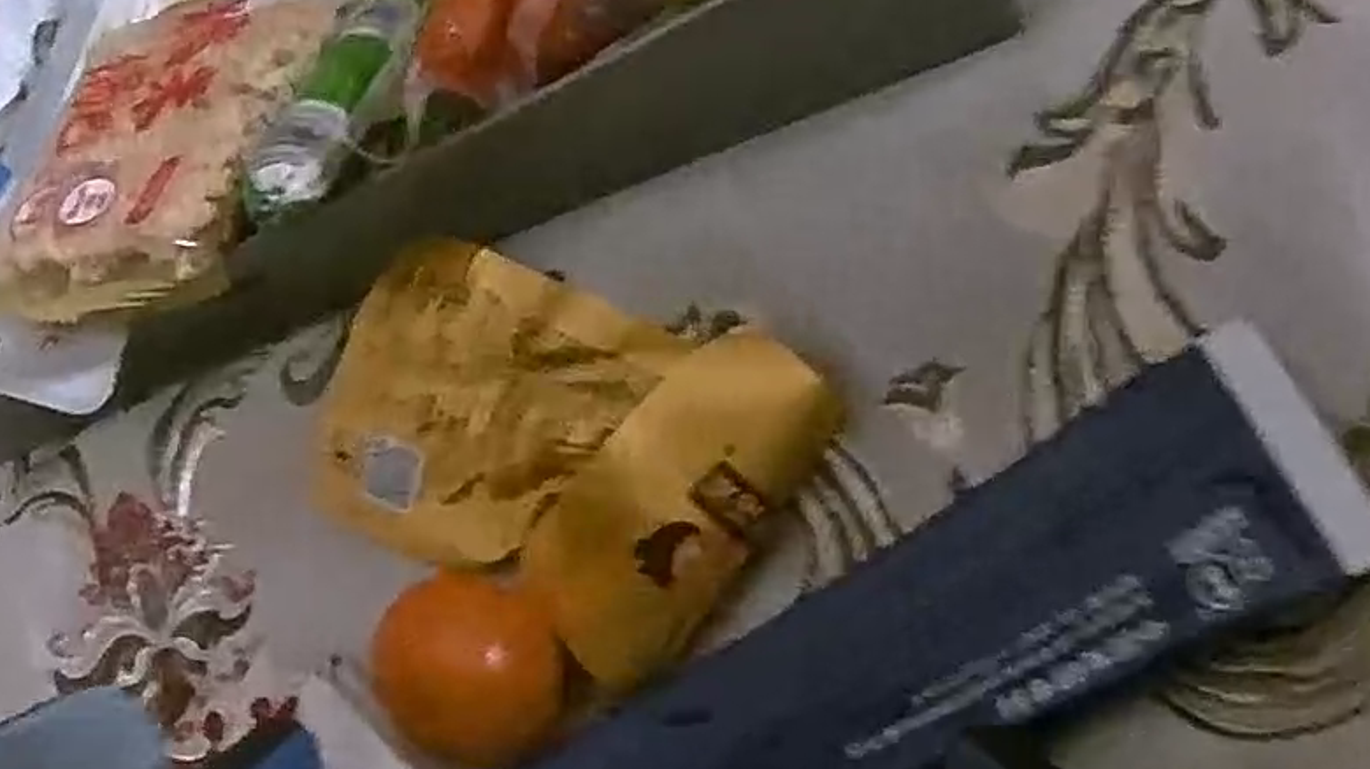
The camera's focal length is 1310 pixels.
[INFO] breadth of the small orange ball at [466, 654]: 3.5 cm
